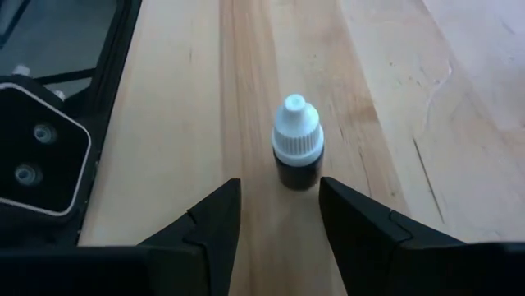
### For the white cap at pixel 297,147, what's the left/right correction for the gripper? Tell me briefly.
0.1 centimetres right.

